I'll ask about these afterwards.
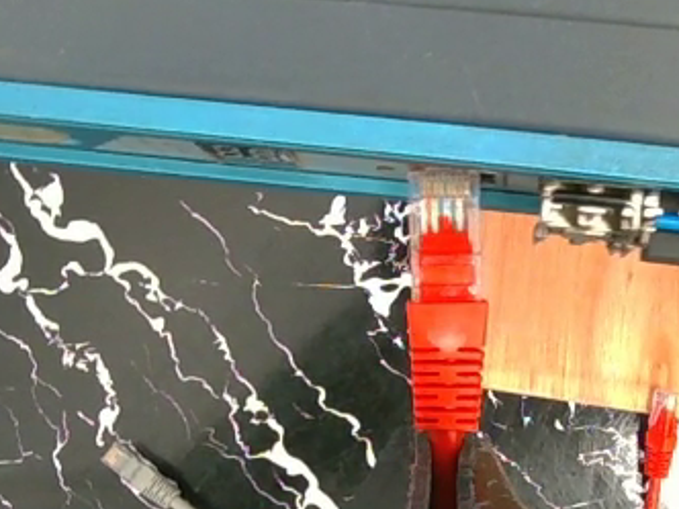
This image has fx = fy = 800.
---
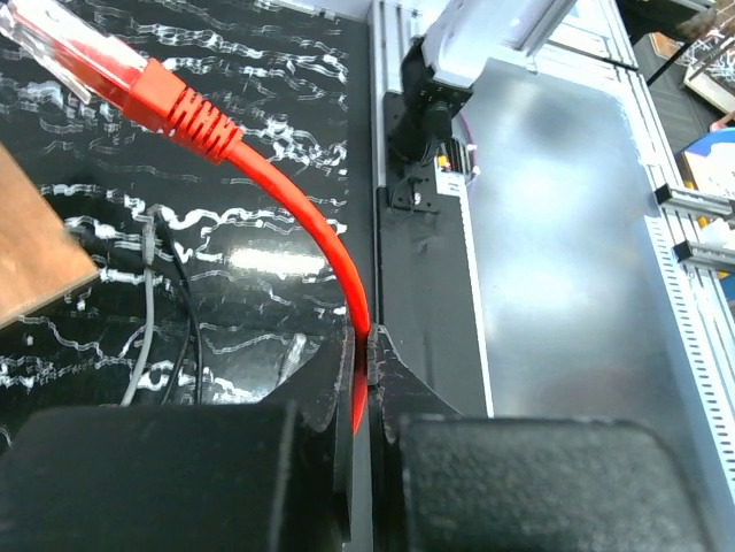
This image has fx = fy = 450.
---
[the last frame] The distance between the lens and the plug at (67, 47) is 0.08 m.
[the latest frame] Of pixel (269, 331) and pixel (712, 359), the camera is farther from pixel (712, 359).
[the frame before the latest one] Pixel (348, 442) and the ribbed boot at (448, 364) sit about 0.29 m from each other.
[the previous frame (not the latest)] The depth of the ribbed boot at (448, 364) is 0.13 m.
